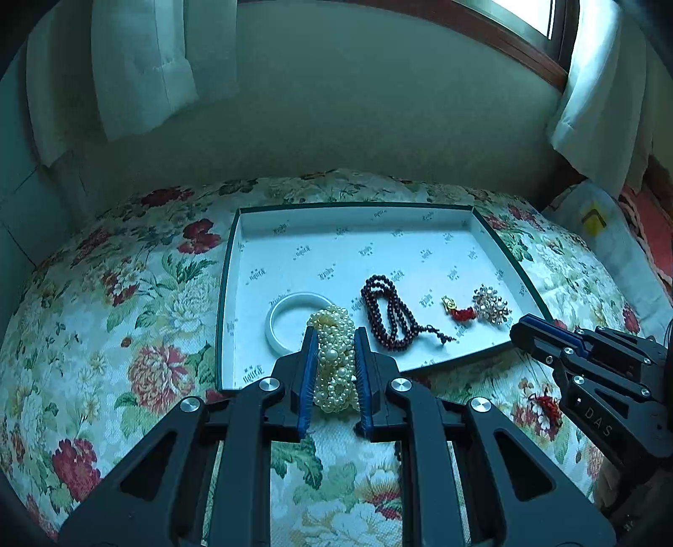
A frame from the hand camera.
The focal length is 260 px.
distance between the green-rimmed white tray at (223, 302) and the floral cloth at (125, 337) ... 12.6 cm
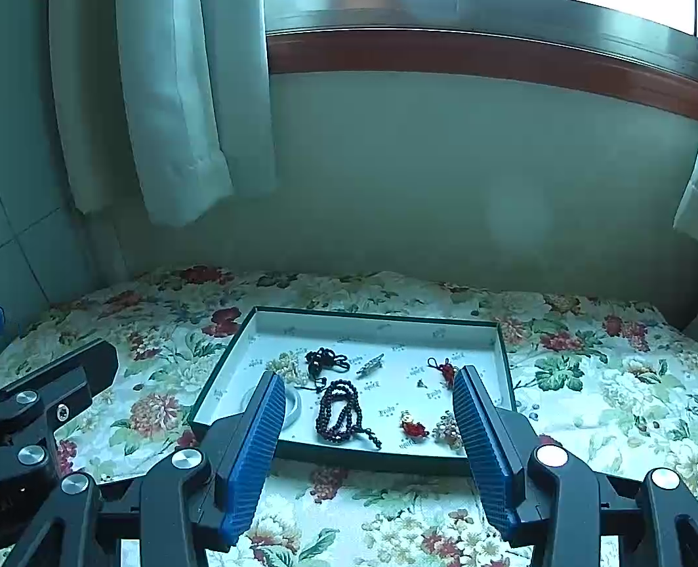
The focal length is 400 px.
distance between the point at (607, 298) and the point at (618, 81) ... 38.3 cm
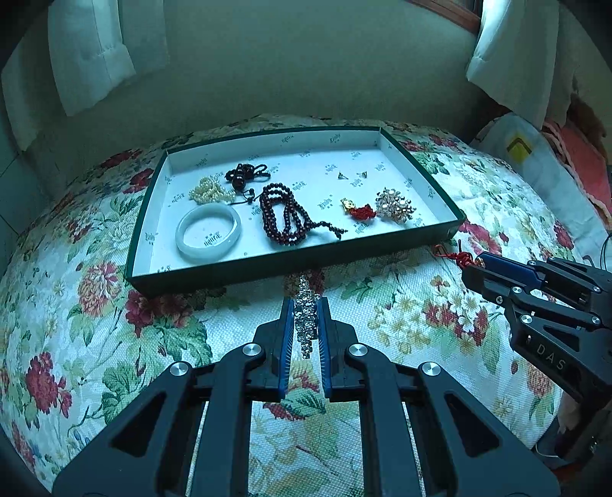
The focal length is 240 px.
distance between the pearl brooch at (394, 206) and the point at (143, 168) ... 41.6 cm
